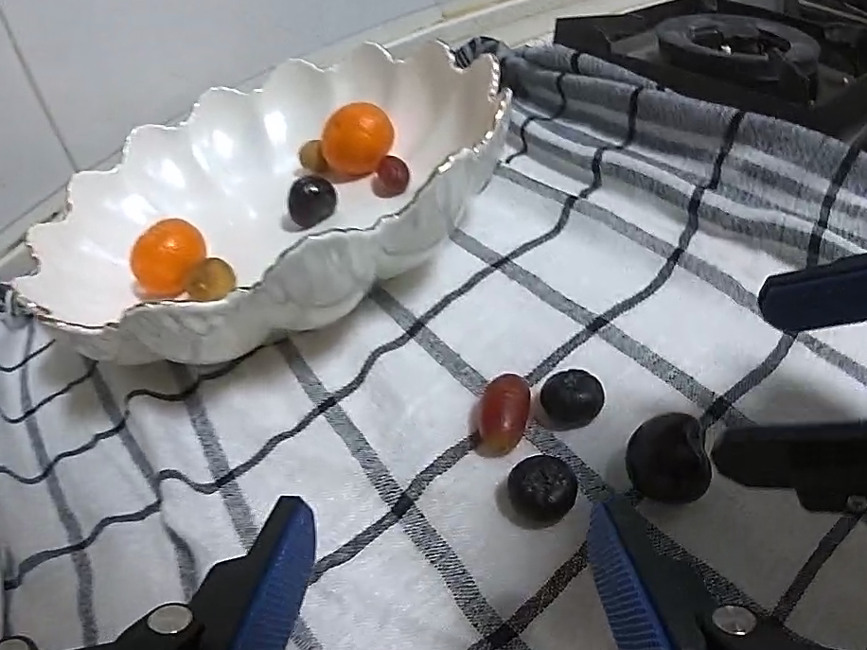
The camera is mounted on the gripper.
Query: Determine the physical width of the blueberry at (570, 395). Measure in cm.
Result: About 2.2 cm.
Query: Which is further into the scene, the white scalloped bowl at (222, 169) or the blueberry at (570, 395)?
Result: The white scalloped bowl is the farther one.
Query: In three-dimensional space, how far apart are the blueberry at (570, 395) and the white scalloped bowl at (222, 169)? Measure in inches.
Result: About 12.1 in apart.
